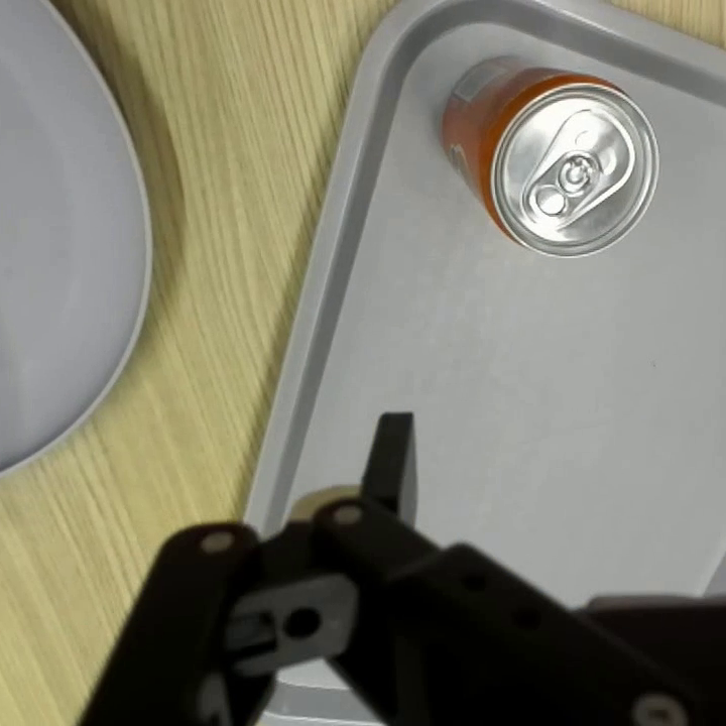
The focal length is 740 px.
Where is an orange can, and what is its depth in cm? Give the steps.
Pixel: (547, 134)
Endpoints: (526, 246), (567, 70)
Size in pixels = sqrt((567 - 526)**2 + (246 - 70)**2) = 181 px
True size ~ 5.3 cm
Distance = focal length * true size / size in pixels = 740 * 5.3 / 181 = 21.7 cm
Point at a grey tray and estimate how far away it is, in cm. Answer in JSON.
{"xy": [614, 376], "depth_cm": 38.8}
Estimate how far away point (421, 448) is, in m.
0.388
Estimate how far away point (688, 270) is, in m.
0.369
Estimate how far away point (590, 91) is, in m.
0.216
